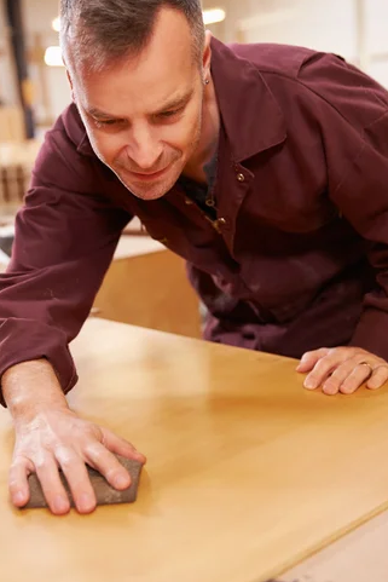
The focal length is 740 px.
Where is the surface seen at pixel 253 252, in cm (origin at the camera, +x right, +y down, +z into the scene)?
(11, -7, 138)

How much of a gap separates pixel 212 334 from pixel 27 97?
10006 millimetres

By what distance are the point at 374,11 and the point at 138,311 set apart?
9038mm

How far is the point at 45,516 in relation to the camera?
0.81 metres

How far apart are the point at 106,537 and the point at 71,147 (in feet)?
2.53

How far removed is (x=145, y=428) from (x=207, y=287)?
680mm

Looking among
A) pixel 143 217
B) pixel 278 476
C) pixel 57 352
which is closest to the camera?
pixel 278 476

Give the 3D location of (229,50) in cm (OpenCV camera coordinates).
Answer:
(6, -40, 123)

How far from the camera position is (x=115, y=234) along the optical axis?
56.8 inches

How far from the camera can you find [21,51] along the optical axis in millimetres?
11183

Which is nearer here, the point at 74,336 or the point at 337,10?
the point at 74,336

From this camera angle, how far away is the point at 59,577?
2.21 feet

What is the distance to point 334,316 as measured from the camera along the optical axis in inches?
59.7

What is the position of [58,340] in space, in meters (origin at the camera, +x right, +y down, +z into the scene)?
(-0.21, 0.08, 1.16)

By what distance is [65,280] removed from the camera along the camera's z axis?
1.31 m

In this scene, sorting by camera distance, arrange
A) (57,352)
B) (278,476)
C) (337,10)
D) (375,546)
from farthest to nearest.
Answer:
(337,10) > (57,352) > (278,476) > (375,546)

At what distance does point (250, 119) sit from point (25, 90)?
10.5 m

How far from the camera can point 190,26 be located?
98 centimetres

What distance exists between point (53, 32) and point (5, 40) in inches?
30.8

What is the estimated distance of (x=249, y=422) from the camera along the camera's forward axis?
0.98 metres

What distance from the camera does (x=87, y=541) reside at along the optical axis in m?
0.74

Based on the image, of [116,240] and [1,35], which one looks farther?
[1,35]

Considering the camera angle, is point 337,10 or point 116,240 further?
point 337,10
